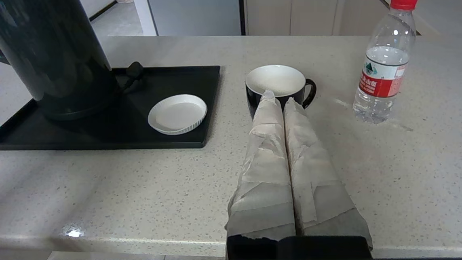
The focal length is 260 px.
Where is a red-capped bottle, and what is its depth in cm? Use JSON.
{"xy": [381, 56], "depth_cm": 38.2}
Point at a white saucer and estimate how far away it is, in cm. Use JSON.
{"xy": [177, 114], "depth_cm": 47.4}
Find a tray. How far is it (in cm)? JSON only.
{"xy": [100, 135], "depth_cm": 43.6}
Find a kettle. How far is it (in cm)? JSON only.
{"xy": [52, 49], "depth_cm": 40.3}
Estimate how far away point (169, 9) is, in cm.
163.6
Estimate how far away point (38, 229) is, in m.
0.322
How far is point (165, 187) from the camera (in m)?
0.364
